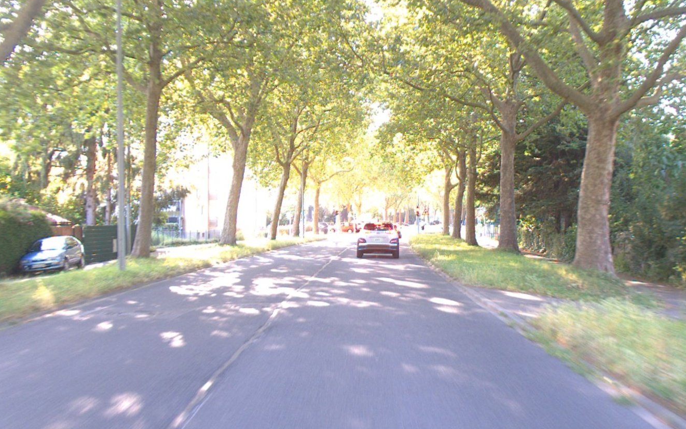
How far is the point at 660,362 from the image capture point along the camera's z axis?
835 centimetres

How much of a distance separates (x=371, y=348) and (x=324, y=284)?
11.7 meters

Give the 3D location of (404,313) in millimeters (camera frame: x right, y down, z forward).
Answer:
(1074, 1661, 14634)

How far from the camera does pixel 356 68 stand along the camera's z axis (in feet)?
126

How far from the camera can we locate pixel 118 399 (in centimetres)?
766

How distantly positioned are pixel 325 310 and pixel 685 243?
16946 millimetres

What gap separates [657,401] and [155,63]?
24.0 m

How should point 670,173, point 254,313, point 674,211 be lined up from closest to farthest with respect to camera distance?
point 254,313 < point 674,211 < point 670,173

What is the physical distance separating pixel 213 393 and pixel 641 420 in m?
3.78

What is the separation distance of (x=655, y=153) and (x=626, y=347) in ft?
87.9

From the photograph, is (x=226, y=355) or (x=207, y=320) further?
(x=207, y=320)

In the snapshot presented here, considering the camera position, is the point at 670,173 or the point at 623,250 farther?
the point at 623,250

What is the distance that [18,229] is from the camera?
34014mm

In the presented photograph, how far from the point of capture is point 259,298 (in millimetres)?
17832

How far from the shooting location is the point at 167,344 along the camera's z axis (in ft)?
36.4

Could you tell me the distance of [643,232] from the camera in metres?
31.9

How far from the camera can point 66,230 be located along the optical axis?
45.8m

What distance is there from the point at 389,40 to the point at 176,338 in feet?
81.1

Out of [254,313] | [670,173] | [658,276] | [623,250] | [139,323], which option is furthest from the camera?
[623,250]

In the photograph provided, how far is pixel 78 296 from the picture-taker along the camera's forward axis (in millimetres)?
16582

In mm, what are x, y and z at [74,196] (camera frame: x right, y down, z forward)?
(-15847, -1028, 50200)

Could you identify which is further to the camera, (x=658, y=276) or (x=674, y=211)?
(x=658, y=276)

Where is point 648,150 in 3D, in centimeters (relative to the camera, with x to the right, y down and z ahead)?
(1297, -257, 3510)
